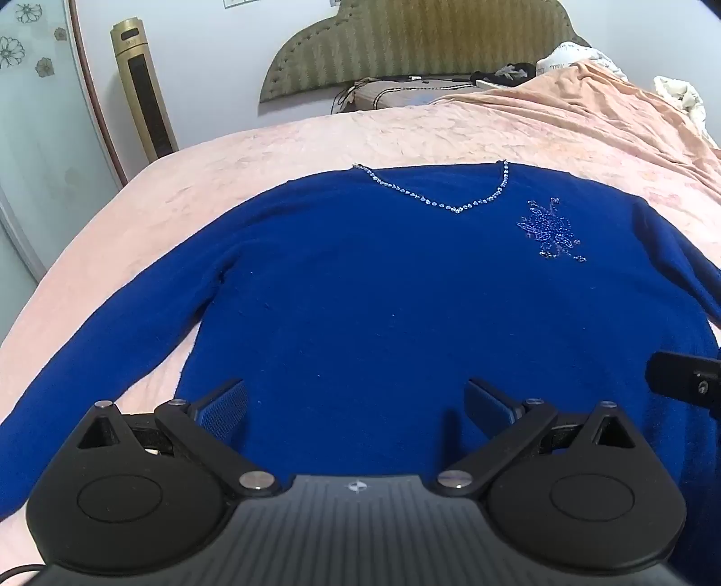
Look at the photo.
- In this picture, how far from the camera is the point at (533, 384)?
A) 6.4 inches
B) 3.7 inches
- A
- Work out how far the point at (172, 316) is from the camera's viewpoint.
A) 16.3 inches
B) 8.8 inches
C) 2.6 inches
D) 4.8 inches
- B
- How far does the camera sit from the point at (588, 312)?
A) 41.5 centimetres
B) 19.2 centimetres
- B
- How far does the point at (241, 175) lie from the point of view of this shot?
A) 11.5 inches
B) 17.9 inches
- B
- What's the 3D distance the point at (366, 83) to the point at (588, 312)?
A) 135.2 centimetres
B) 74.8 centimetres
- A
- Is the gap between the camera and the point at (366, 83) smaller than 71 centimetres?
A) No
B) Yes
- A
